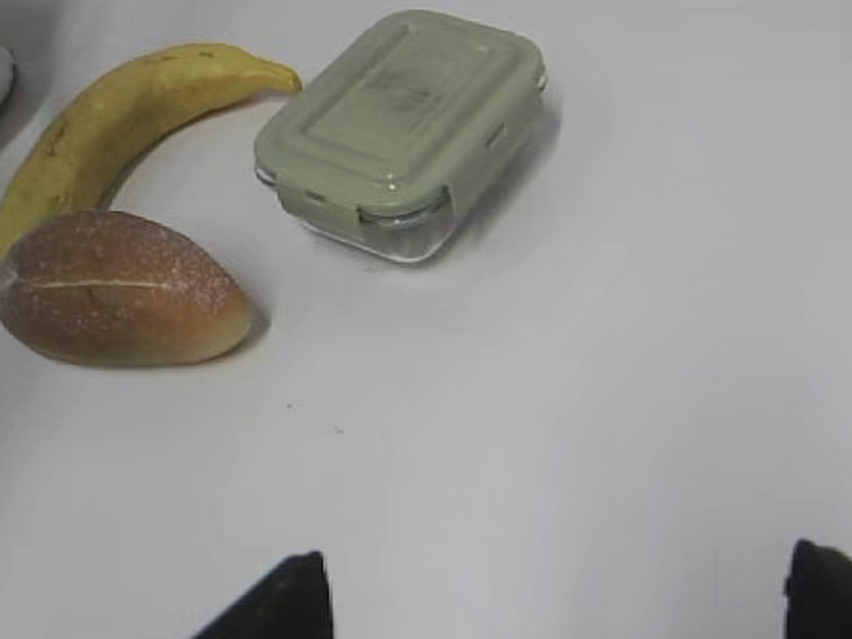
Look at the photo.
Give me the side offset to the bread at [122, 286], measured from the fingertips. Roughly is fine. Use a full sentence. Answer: The side offset from the fingertips to the bread at [122, 286] works out to 18 centimeters to the left.
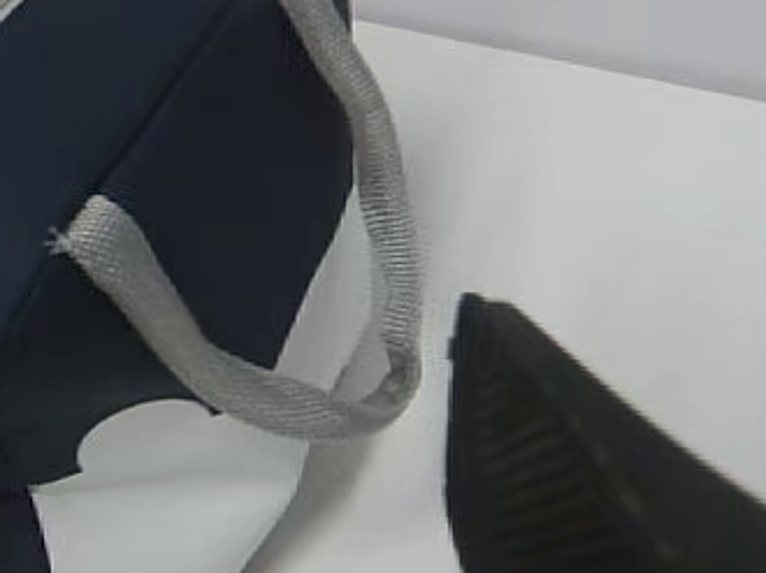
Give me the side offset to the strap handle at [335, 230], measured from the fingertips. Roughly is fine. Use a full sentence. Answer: The side offset from the fingertips to the strap handle at [335, 230] works out to 4 centimeters to the right.
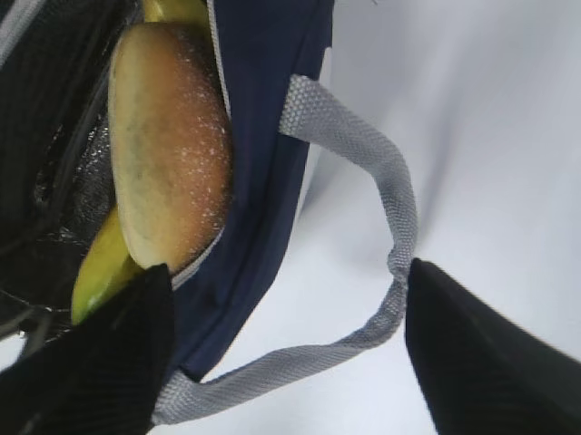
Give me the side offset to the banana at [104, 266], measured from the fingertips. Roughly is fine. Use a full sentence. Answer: The side offset from the fingertips to the banana at [104, 266] works out to 9 centimeters to the left.
